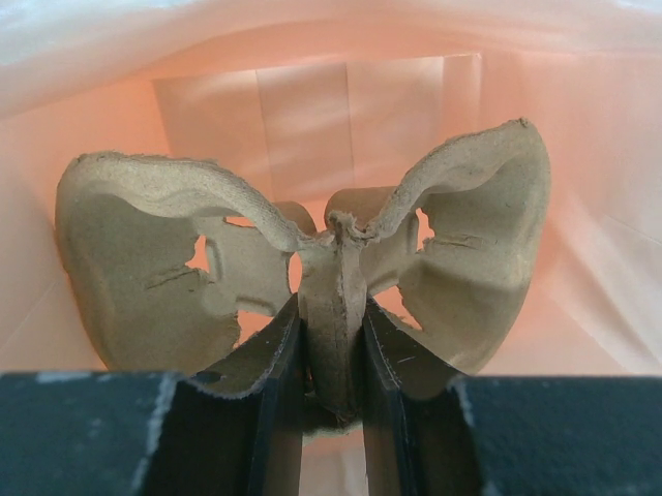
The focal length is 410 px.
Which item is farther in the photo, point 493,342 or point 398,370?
point 493,342

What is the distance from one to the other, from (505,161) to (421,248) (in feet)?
0.18

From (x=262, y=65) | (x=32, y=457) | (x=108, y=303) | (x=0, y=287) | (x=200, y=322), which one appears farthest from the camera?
(x=262, y=65)

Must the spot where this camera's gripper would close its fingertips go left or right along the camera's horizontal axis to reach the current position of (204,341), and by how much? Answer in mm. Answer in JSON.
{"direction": "left", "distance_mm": 53}

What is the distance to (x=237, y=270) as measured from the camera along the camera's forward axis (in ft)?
0.55

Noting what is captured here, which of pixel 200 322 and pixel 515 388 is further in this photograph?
pixel 200 322

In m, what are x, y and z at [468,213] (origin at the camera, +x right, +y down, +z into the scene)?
(0.052, -0.015, 0.158)

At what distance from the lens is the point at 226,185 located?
105 millimetres

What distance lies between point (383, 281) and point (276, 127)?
17.5 centimetres

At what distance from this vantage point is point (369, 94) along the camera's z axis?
28.8cm

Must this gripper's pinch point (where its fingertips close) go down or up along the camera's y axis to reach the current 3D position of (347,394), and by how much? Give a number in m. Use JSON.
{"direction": "down", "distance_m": 0.024}

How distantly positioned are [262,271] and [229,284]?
17mm

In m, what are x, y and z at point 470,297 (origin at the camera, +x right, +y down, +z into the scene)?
(0.055, 0.019, 0.166)

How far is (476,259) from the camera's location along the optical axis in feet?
0.53

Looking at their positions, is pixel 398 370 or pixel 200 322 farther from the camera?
pixel 200 322

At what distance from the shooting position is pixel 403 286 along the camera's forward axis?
177 mm

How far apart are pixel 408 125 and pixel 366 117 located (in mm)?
32

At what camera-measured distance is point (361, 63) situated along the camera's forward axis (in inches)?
10.84

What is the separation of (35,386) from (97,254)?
123 millimetres

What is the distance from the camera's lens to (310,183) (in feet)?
1.04

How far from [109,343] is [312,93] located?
20.9cm

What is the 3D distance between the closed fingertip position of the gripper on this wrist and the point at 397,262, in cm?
3.4

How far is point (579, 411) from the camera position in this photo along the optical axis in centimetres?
3.2

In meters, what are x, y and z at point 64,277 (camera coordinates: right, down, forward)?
(-0.098, 0.010, 0.145)

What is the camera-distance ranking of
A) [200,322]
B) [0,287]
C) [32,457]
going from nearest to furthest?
[32,457] → [0,287] → [200,322]

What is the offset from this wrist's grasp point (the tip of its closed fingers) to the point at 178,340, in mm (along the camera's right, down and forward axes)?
(-63, 20, 16)

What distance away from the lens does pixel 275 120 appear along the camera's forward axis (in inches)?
11.40
